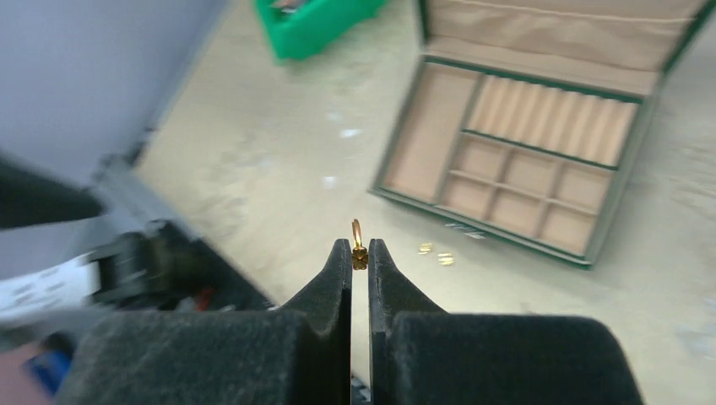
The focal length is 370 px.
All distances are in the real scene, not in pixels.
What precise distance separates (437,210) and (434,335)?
1.150 ft

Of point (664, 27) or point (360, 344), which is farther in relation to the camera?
point (664, 27)

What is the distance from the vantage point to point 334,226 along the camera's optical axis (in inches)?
19.01

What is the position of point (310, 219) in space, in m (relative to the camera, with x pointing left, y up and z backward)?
(0.074, -0.015, -0.497)

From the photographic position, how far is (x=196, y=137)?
23.15 inches

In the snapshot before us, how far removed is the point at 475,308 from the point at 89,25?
64.6 centimetres

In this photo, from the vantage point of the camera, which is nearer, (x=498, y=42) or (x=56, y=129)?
(x=498, y=42)

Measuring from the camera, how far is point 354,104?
495 millimetres

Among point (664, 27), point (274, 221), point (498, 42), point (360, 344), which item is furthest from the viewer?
point (274, 221)

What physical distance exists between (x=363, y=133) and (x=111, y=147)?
0.470 meters

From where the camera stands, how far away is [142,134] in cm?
66.4

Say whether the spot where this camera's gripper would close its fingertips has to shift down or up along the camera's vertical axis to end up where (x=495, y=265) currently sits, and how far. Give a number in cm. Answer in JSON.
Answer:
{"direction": "down", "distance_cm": 4.8}

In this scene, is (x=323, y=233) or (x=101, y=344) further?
(x=323, y=233)

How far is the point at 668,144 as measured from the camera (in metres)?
0.365

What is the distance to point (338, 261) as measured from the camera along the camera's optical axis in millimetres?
115

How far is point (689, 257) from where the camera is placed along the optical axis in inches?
13.71

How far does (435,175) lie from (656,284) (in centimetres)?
24.0

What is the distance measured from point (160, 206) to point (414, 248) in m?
0.425

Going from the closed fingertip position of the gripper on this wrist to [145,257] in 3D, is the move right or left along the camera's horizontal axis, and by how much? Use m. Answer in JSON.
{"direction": "left", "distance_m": 0.255}

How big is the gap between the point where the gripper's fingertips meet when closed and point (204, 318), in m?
0.116

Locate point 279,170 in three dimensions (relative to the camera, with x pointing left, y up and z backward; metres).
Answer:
(0.123, 0.054, -0.524)

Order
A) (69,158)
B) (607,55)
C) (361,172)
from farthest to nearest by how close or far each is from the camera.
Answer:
(69,158) → (361,172) → (607,55)

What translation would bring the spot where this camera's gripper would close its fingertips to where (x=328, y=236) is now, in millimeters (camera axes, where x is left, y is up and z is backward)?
(47, -22, -335)

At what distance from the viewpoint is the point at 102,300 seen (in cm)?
40.1

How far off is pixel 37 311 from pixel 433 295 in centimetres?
43.3

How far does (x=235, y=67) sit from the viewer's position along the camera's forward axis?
578 mm

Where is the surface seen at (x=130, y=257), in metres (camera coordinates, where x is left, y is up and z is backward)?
(0.269, -0.056, -0.418)
